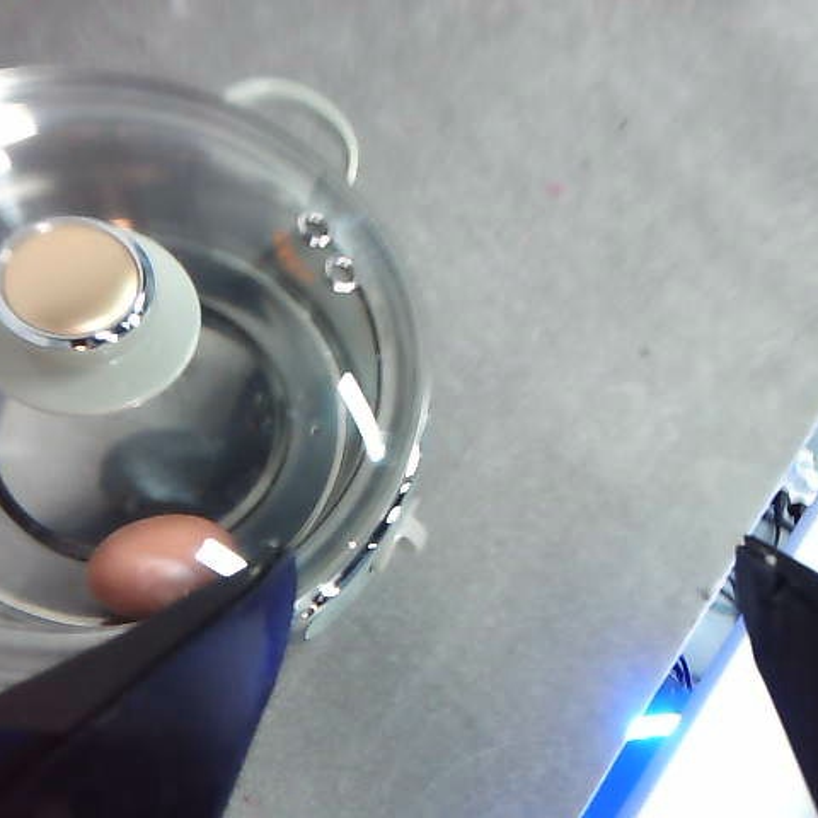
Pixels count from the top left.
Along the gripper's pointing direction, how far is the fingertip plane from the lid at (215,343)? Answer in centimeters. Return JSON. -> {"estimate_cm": 29.1}
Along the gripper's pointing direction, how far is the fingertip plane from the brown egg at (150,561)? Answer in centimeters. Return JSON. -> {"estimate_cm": 16.8}
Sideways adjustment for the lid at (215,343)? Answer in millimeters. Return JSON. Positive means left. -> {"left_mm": 163}
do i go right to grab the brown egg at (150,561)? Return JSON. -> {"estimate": false}
